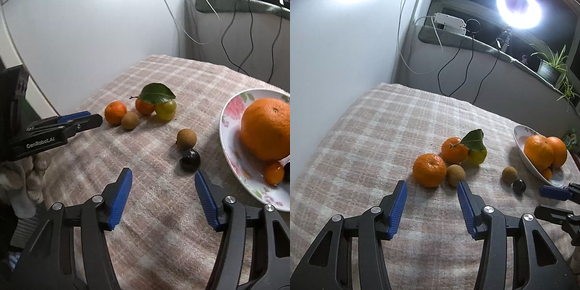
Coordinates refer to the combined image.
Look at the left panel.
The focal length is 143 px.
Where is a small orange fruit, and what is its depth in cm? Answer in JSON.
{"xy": [273, 173], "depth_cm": 10.8}
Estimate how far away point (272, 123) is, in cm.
10.3
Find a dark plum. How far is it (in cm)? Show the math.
Pixel: (189, 160)
Endpoints: (186, 172), (194, 149)
Apparent span = sqrt((194 - 186)**2 + (172 - 149)**2) = 24 px
Real span ~ 2.7 cm
Depth = focal length * real span / apparent span = 143 * 2.7 / 24 = 16.1 cm
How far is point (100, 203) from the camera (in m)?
0.068
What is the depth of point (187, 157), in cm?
15.1
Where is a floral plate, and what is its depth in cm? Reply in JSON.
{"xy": [230, 110], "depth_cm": 16.4}
